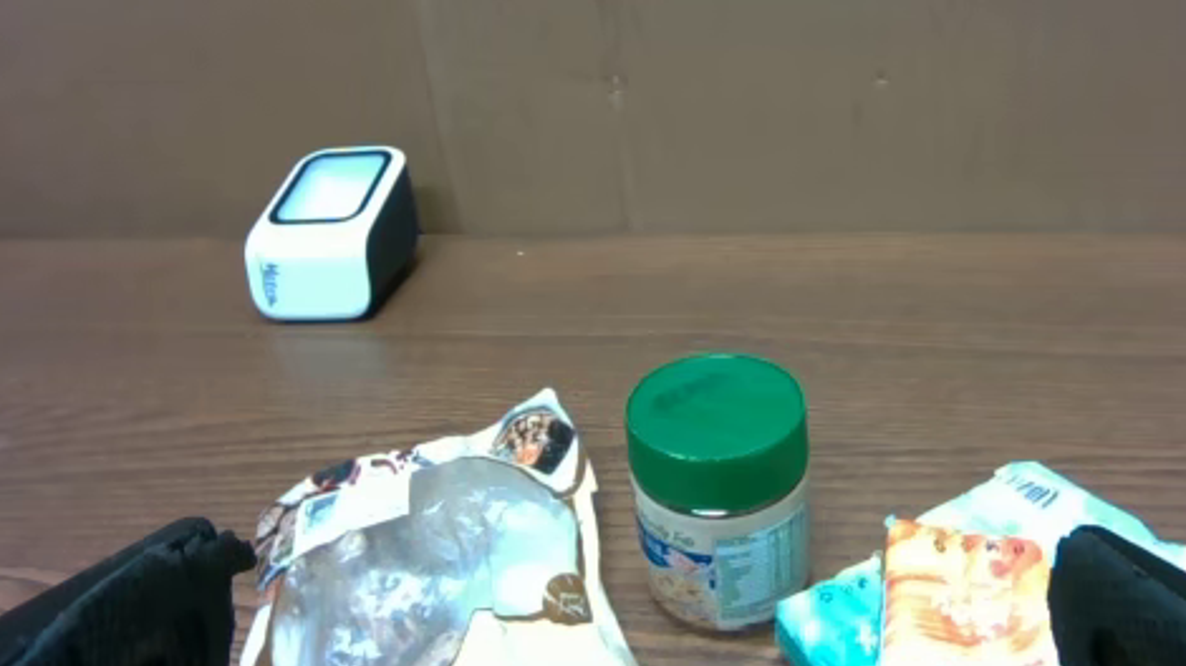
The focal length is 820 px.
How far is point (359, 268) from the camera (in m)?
0.54
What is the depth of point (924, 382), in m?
0.44
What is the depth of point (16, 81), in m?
0.74
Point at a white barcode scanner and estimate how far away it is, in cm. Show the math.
Pixel: (329, 251)
Edges: (251, 233), (417, 233)
Size in pixels = 417 - 251 = 166 px
Physical size ≈ 11.6 cm
Distance = focal length × physical size / size in pixels = 820 × 11.6 / 166 = 57.3 cm
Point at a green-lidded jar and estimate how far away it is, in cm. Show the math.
Pixel: (715, 414)
Edges: (715, 354), (721, 629)
Size in pixels = √((721 - 715)² + (629 - 354)²) = 275 px
Physical size ≈ 10.1 cm
Distance = focal length × physical size / size in pixels = 820 × 10.1 / 275 = 30.1 cm
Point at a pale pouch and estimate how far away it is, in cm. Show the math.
Pixel: (435, 611)
Edges: (244, 656), (596, 556)
Size in pixels = √((596 - 244)² + (656 - 556)²) = 366 px
Physical size ≈ 13.7 cm
Distance = focal length × physical size / size in pixels = 820 × 13.7 / 366 = 30.7 cm
